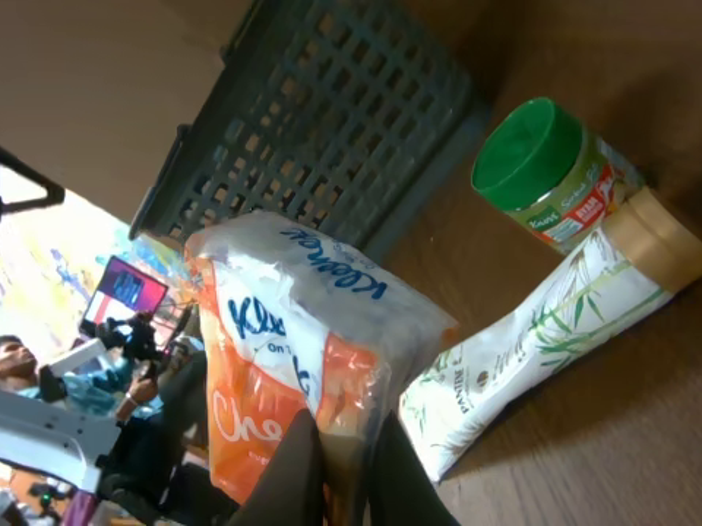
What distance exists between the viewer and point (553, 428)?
0.260 m

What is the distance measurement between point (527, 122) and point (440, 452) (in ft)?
0.694

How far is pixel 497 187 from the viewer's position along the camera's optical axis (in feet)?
0.910

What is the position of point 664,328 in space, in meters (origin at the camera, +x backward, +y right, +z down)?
(-0.235, 0.154, 0.032)

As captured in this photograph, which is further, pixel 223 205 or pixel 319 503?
pixel 223 205

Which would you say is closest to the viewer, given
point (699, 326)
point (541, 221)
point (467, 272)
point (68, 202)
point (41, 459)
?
point (699, 326)

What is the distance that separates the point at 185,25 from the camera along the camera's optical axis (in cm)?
80.2

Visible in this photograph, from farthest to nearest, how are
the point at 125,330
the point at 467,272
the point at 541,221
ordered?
the point at 125,330, the point at 467,272, the point at 541,221

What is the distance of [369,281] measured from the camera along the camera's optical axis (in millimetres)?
81

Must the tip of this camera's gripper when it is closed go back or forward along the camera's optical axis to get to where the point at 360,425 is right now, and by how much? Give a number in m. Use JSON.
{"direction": "back", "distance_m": 0.024}

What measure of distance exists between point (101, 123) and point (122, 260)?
204.9cm

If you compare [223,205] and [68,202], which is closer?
[223,205]

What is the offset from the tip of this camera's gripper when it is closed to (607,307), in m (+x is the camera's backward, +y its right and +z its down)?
(-0.133, 0.125, -0.013)

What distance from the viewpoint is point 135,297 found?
8.686ft

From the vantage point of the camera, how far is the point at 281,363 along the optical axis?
0.284 feet

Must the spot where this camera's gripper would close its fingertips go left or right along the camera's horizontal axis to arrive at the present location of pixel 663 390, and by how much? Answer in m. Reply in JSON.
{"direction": "right", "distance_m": 0.146}

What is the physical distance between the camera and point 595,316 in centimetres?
23.1

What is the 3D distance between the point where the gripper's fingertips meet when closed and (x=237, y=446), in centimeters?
2.5

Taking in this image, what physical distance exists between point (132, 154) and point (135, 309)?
6.491ft

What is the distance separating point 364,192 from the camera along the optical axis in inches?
22.80

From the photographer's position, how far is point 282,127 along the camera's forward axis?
1.708 feet

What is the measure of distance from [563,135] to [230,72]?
34.4 cm

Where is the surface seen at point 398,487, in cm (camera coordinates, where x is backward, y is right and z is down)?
(-6.4, 0.6, 3.0)

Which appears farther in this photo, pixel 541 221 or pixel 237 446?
pixel 541 221

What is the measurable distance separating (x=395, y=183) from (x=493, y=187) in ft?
0.997

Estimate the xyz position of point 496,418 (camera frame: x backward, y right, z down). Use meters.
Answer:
(-0.299, 0.091, 0.098)

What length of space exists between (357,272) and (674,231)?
0.192 m
